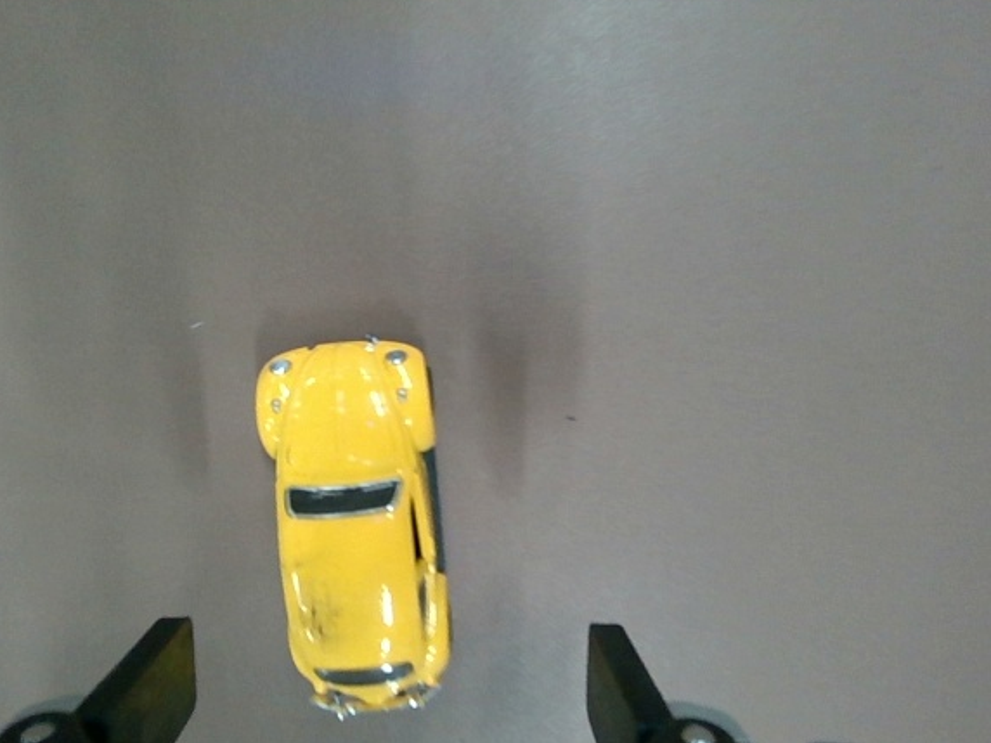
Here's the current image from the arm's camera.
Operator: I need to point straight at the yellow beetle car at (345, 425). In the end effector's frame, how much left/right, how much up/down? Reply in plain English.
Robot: Shift 1.4 centimetres to the left and 5.0 centimetres up.
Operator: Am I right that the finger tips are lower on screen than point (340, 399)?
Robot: Yes.
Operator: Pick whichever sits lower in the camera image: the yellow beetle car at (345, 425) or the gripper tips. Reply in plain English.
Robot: In the camera image, the gripper tips appear lower than the yellow beetle car at (345, 425).
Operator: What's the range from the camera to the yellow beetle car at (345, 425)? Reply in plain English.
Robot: Estimated at 17.3 centimetres.
